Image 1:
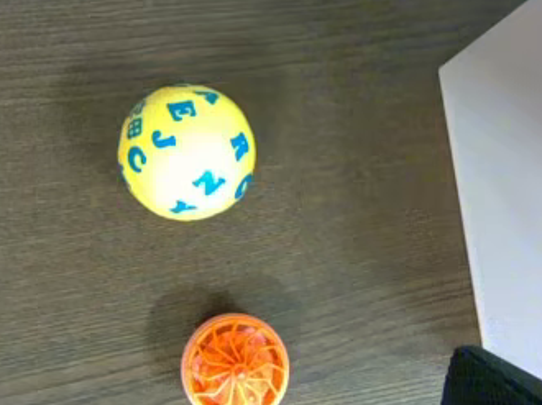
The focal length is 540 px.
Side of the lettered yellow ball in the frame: left.
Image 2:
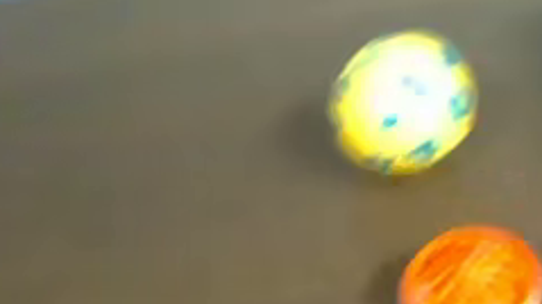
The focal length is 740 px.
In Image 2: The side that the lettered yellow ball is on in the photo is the right.
